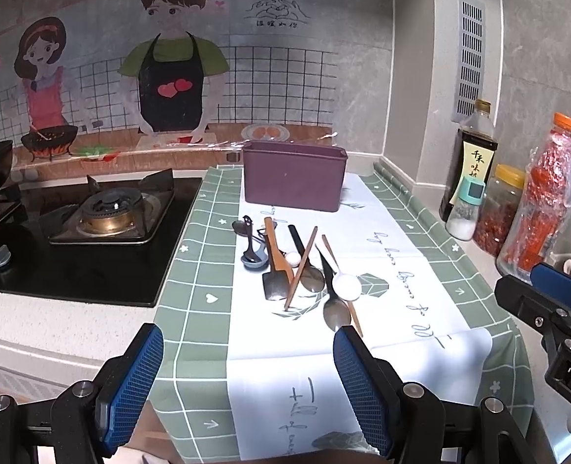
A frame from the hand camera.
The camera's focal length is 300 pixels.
Work out how far the purple holder box at [293, 181] is from the camera's viewpoint.
1. 54.6 cm
2. 117.8 cm
1. 54.6 cm
Identify the one closer to the camera: the white spoon at [346, 285] or the gas stove at [108, 215].
1. the gas stove
2. the white spoon
2. the white spoon
the depth at the spot at [97, 143]?
1. 121.0 cm
2. 67.4 cm
2. 67.4 cm
Could you estimate how much farther the spot at [306, 297] is from the camera than the spot at [368, 377]?
1. 152.2 cm
2. 86.8 cm
3. 28.2 cm
4. 49.5 cm
3. 28.2 cm
Which is more close to camera, the spot at [102, 256] or the spot at [495, 167]?
1. the spot at [495, 167]
2. the spot at [102, 256]
2. the spot at [102, 256]
depth from camera for the spot at [214, 28]
1. 487.9 cm
2. 239.3 cm
3. 57.6 cm
4. 117.4 cm
3. 57.6 cm
